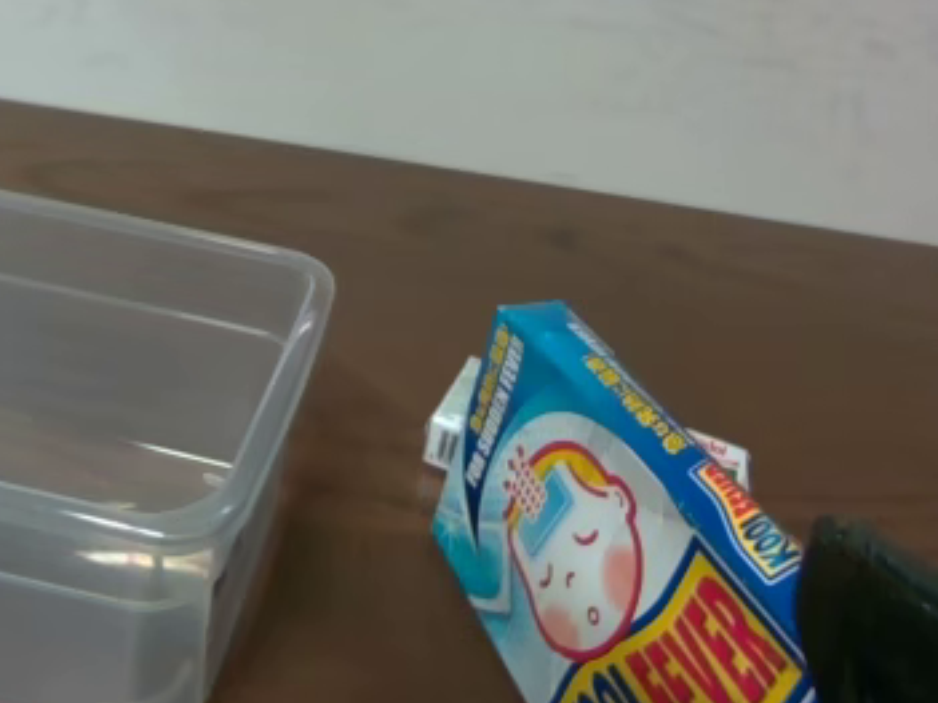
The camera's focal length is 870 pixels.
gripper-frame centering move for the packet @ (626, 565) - right by 6.7 cm, down by 9.2 cm
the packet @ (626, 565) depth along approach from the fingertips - 9.9 cm
